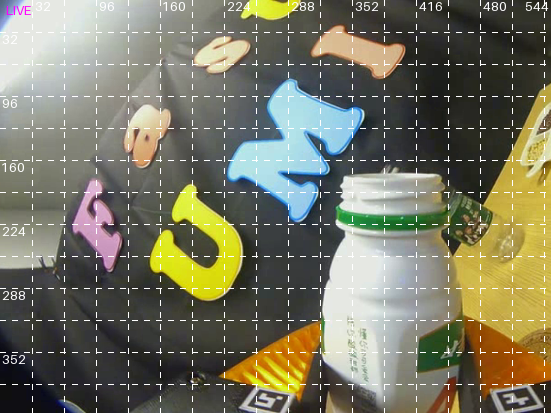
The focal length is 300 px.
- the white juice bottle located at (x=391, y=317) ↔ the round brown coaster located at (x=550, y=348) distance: 20 centimeters
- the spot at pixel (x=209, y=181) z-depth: 87 centimeters
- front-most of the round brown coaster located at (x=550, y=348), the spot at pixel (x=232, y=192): the round brown coaster located at (x=550, y=348)
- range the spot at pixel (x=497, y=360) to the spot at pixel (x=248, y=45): 109 centimeters
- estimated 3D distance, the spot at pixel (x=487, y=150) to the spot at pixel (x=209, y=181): 79 centimeters
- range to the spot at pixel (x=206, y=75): 94 centimeters
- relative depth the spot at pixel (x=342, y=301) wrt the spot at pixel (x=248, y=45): -80 centimeters
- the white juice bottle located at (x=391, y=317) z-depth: 8 centimeters
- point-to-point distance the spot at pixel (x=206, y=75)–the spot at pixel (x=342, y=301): 104 centimeters
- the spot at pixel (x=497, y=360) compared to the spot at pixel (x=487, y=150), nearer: the spot at pixel (x=497, y=360)
